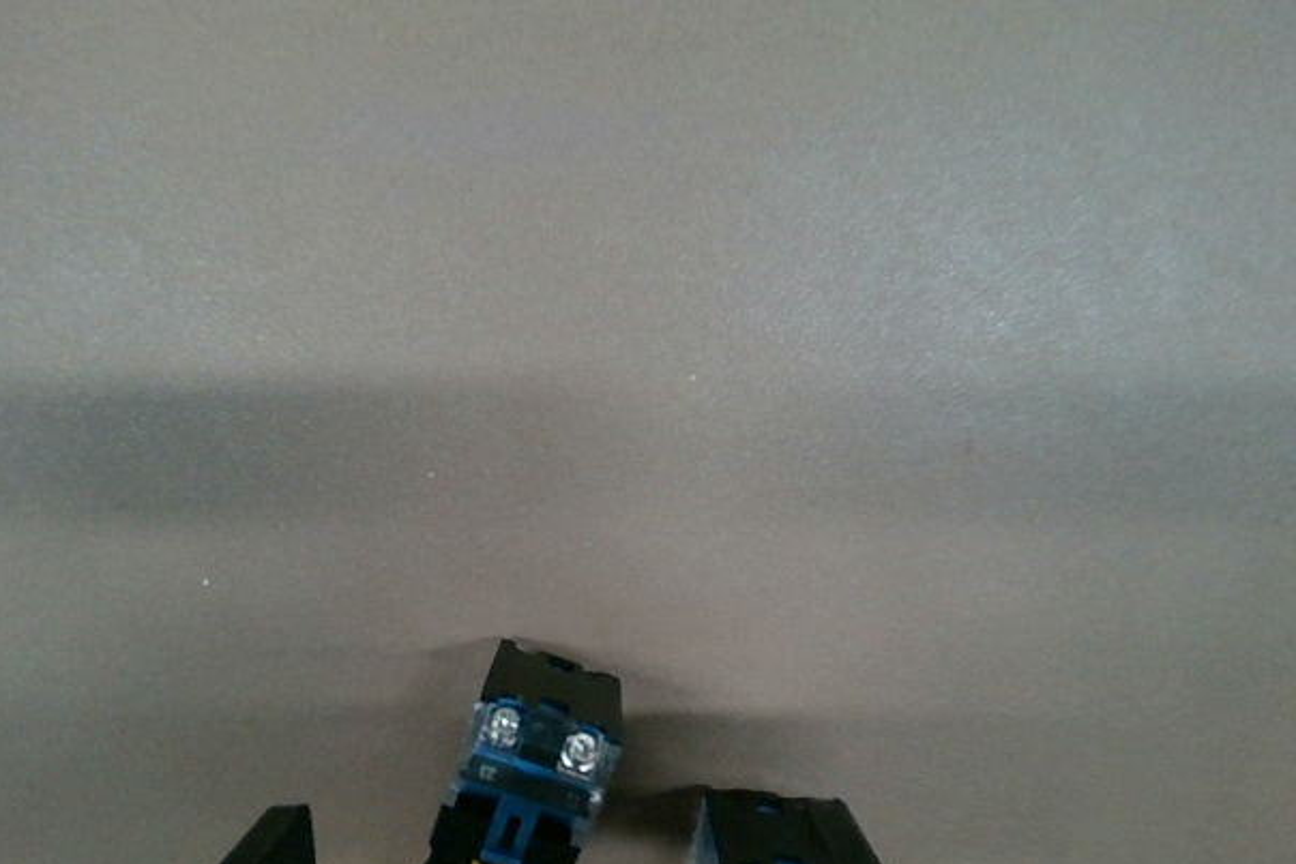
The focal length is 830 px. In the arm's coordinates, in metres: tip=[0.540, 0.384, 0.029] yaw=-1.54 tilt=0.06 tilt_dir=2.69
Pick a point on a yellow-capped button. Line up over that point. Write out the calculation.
Yellow-capped button: pixel (505, 860)
Spot straight below the gripper: (559, 819)
Error right in the image ≈ -0.009 m
Error up in the image ≈ -0.003 m
Image right, in the arm's axes = (cos(yaw), sin(yaw)) = (cos(-1.54), sin(-1.54)) = (0.031, -1.000)
Image up, in the arm's axes = (-sin(yaw), cos(yaw)) = (1.000, 0.031)
Move = error right · image right + error up · image up = -0.009 · (0.031, -1.000) + (-0.003) · (1.000, 0.031) = (-0.003, 0.009) m
Goal = tip + move = (0.540, 0.384) + (-0.003, 0.009) = (0.537, 0.393) m
Length of the move = √((-0.003)² + 0.009²) = 0.009 m
Lined up before moving (within 0.02 m)? 0.009 < 0.02, so yes
